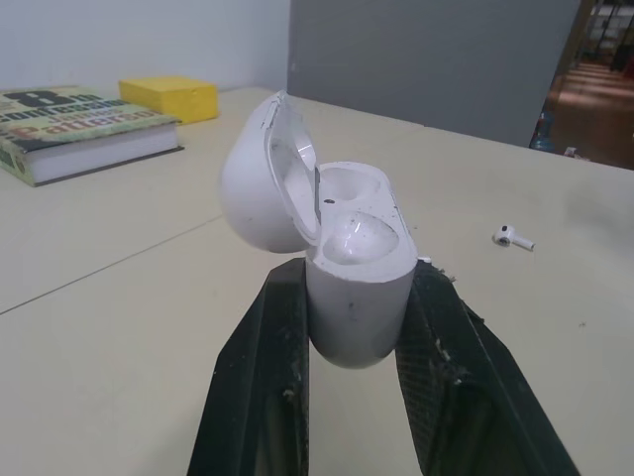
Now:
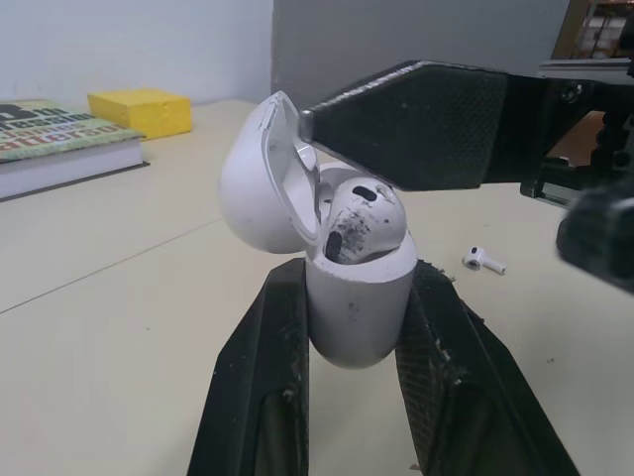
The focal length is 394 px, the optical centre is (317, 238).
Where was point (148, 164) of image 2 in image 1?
[182, 148]
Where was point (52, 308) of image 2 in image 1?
[124, 277]
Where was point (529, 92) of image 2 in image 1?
moved
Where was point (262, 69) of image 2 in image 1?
[280, 57]
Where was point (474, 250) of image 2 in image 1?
[504, 228]
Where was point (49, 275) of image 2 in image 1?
[113, 248]
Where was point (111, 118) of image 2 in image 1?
[145, 104]
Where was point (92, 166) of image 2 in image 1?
[133, 149]
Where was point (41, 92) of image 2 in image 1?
[73, 79]
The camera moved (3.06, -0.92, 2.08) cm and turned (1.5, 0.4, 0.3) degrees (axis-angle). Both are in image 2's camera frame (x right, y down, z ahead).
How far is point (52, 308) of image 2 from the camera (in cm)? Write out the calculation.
In image 1: (124, 277)
Lens distortion: small
Corrected for the turn = (124, 277) rotated by (-1.5, -0.4, -0.3) degrees = (120, 289)
Shift in x = 120 − 52 = 68 px
Pixels from centre = 120 − 317 = -197 px
Depth = (focal length × move right − pixels from centre × move ahead) / shift = (394 × 3.06 − (-197) × 2.08) / 68 = (1205.64 − (-409.76)) / 68 = 1615.4 / 68 = 23.8 cm
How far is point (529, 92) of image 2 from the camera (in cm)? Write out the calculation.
In image 1: it moved, so can't triangulate
Depth by eye ≈ 9.6 cm
